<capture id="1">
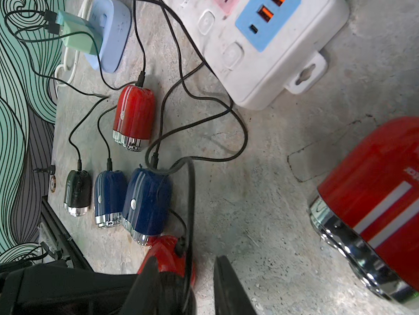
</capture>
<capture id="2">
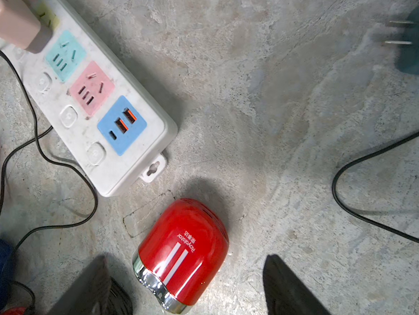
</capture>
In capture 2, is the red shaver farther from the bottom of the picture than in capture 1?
No.
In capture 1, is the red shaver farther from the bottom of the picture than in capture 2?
Yes.
